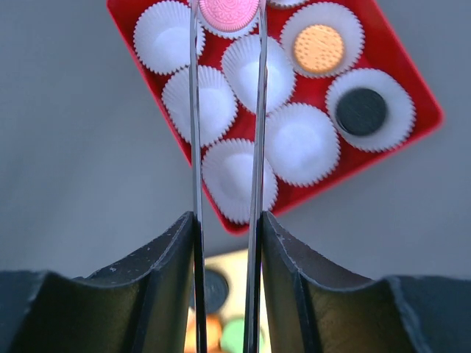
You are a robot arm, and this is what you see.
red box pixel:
(412,129)
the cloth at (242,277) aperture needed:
Can't see any cloth
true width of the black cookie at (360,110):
5 centimetres
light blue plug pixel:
Not in this picture
